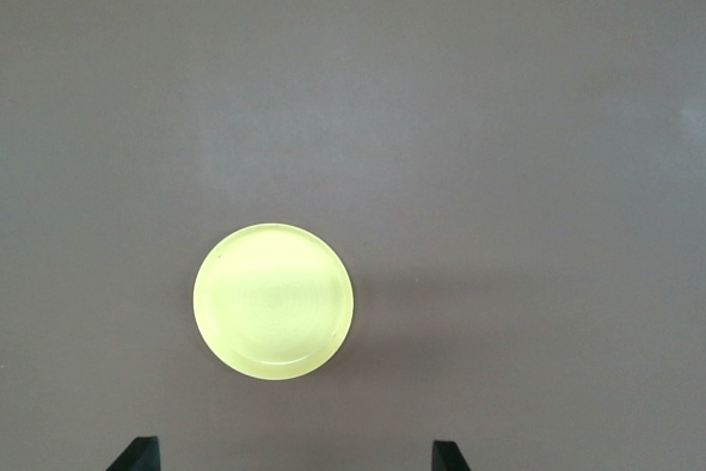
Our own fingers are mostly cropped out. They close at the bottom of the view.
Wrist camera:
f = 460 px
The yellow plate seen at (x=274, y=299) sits 0.39 m from the gripper's fingertips.
